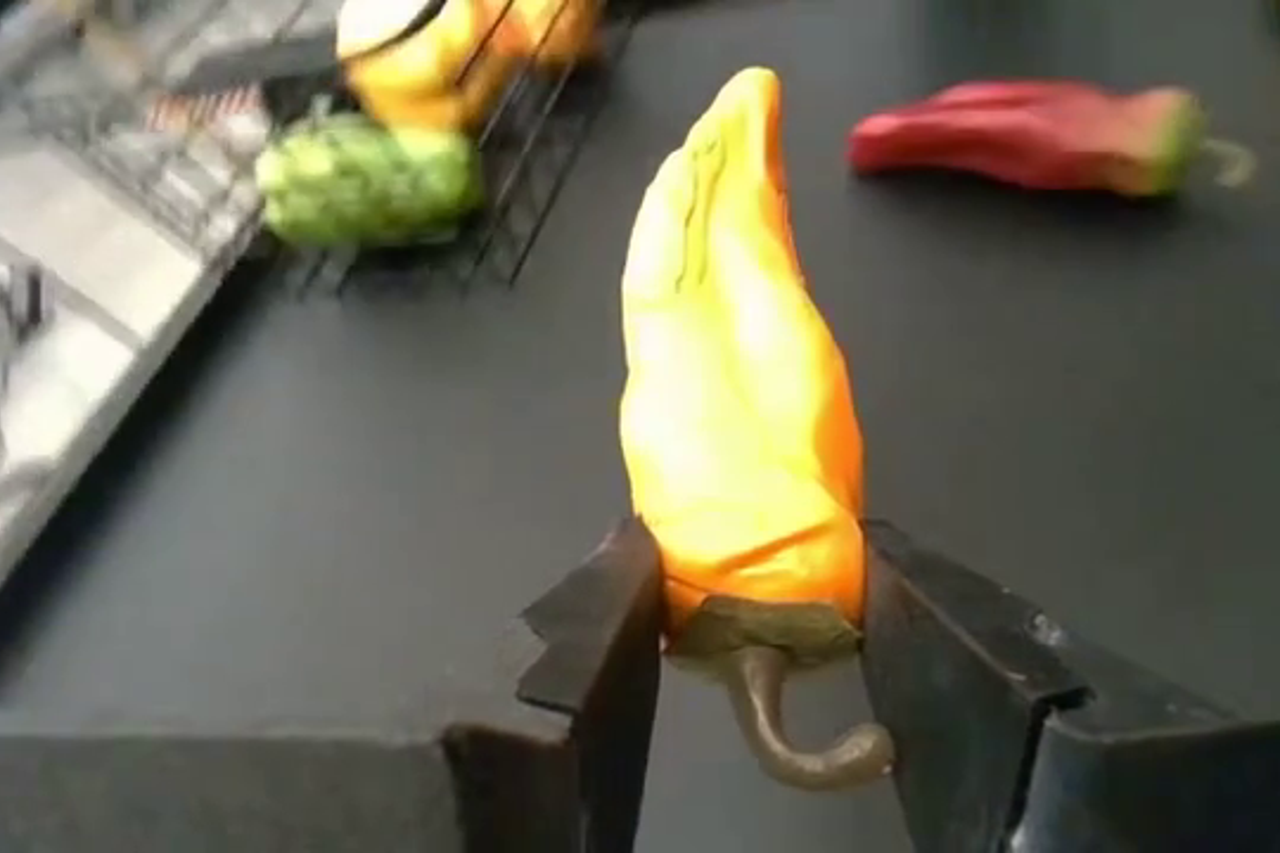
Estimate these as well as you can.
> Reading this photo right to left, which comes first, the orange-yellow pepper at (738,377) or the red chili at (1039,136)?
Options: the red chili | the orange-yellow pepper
the red chili
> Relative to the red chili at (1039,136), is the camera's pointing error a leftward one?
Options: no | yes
yes
